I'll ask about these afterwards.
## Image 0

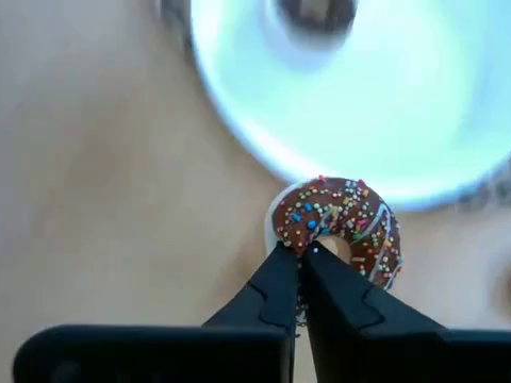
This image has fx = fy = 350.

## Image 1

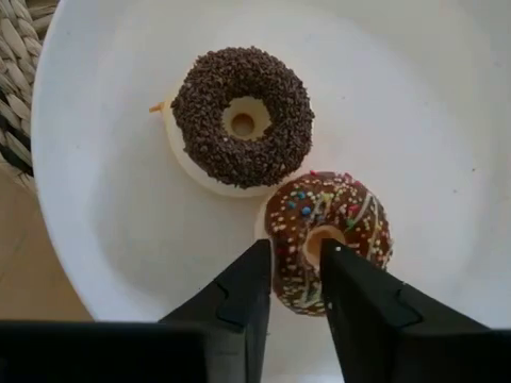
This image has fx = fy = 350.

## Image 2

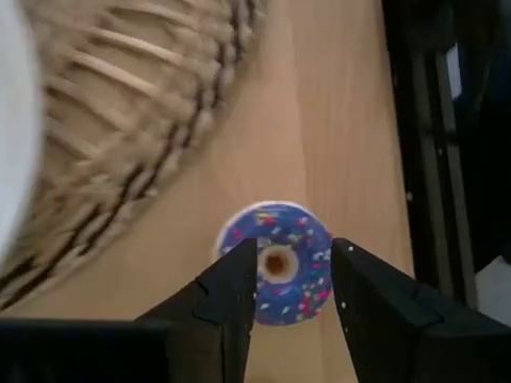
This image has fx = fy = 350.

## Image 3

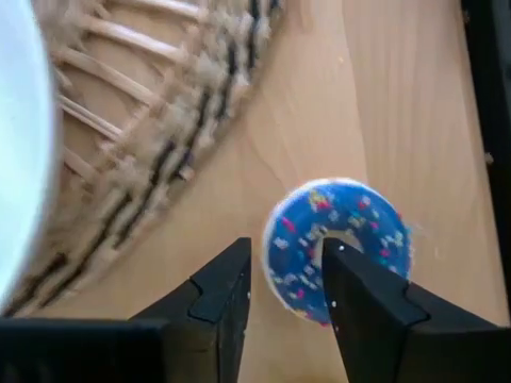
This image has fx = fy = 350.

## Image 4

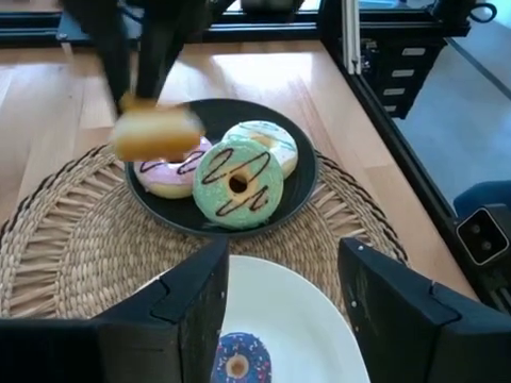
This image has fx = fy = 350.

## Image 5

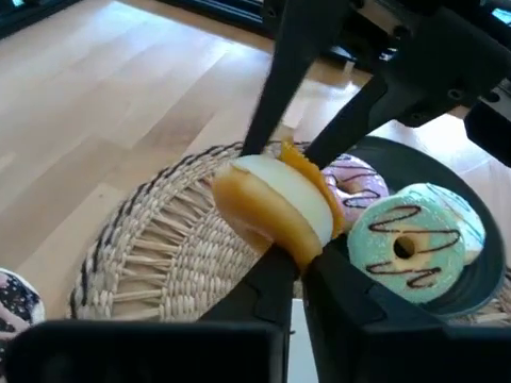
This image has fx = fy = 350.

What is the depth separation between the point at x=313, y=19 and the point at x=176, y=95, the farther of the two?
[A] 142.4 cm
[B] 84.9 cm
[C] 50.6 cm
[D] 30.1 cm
[D]
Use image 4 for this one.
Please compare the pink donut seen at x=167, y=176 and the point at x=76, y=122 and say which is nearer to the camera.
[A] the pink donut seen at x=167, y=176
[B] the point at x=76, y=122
[A]
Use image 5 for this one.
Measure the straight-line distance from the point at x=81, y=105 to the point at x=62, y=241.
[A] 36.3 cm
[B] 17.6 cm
[B]
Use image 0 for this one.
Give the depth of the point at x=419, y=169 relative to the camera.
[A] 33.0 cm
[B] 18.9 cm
[B]
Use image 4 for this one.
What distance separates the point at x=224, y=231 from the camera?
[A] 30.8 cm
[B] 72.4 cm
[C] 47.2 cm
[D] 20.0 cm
[A]
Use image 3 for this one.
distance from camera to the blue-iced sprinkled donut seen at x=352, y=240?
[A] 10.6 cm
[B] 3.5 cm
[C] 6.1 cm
[A]
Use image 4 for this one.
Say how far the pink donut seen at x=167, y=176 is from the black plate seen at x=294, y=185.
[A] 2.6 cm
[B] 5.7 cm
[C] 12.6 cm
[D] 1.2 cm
[C]
